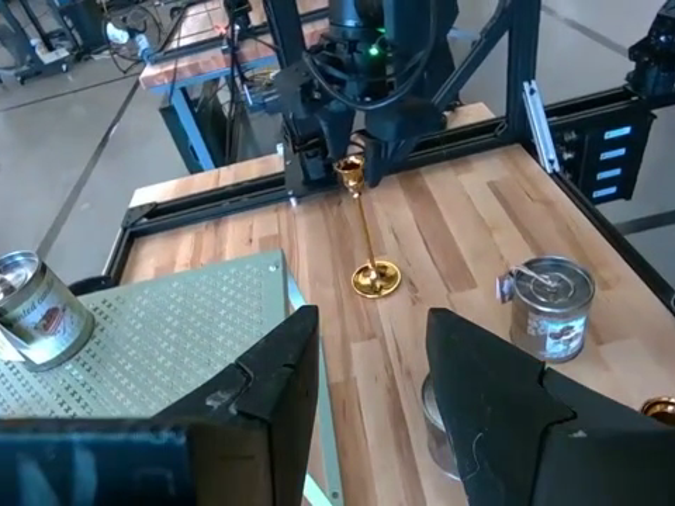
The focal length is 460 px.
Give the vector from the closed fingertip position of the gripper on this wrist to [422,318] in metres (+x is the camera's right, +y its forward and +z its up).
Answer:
(0.098, 0.469, -0.063)

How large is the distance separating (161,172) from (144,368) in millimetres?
2658

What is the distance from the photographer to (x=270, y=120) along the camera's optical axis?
275.5 centimetres

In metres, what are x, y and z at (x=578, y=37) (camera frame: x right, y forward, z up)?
(1.696, 3.203, 1.519)

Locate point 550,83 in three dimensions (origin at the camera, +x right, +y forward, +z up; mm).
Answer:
(1303, 2790, 1037)

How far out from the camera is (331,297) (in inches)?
25.12

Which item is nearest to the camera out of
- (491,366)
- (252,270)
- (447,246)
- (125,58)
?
(491,366)

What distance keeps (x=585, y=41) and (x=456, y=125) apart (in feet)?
9.633

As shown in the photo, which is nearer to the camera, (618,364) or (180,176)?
(618,364)

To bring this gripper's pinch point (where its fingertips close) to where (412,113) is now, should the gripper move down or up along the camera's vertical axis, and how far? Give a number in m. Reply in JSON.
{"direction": "up", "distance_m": 0.142}

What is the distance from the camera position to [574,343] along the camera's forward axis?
475 millimetres

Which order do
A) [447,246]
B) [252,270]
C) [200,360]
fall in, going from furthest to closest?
1. [447,246]
2. [252,270]
3. [200,360]

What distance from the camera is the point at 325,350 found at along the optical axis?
0.571 meters

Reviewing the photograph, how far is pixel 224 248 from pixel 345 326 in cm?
28.9

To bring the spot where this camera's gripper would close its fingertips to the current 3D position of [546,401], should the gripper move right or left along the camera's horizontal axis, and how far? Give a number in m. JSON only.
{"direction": "right", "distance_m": 0.020}

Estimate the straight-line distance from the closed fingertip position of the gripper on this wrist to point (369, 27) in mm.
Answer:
362

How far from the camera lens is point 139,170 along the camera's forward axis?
9.516 feet

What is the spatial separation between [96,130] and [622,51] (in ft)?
12.491

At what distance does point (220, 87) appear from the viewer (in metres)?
2.652

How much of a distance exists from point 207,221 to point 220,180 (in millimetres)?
128

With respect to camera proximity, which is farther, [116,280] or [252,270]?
[116,280]

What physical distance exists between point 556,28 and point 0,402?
13.081 feet

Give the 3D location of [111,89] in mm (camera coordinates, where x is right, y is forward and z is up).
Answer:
(-2112, 4220, 1532)

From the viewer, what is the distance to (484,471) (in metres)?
0.076

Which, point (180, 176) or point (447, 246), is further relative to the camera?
point (180, 176)

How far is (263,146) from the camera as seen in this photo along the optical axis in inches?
96.25

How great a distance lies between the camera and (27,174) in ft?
10.542
